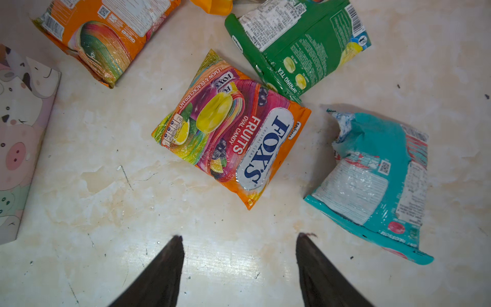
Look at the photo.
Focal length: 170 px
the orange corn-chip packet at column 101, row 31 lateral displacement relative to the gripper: left by 7in
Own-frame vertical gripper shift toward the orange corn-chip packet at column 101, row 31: up
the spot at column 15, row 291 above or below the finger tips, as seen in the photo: below
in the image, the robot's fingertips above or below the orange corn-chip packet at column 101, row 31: below
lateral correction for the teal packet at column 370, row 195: right by 5in
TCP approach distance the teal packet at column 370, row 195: 3in
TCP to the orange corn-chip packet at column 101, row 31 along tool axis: 7in
